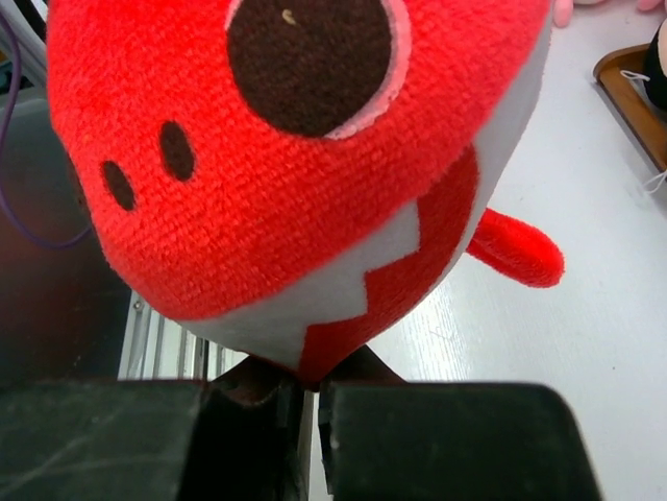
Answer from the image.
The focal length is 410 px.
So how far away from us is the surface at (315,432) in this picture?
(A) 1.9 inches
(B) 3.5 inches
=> (A) 1.9 inches
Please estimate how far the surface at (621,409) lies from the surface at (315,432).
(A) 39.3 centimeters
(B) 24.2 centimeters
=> (A) 39.3 centimeters
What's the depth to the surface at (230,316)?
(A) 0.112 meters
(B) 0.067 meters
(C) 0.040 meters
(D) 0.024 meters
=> (B) 0.067 meters
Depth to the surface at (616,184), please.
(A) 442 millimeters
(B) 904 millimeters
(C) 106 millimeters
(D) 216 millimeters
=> (A) 442 millimeters
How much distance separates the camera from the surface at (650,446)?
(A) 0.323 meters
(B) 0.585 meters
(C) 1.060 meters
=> (A) 0.323 meters
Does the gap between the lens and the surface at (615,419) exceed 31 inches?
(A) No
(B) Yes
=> (A) No
